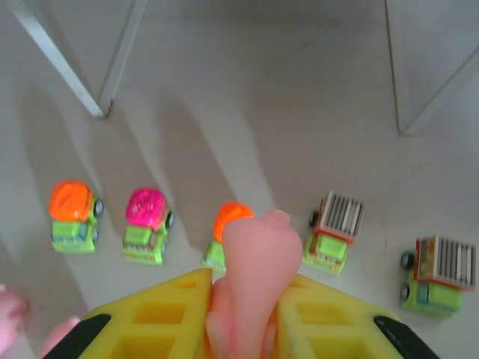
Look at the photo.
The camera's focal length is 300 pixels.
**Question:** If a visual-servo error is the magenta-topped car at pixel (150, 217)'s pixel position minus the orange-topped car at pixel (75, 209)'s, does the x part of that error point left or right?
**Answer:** right

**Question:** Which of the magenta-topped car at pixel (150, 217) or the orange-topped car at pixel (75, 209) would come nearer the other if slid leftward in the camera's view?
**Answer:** the magenta-topped car

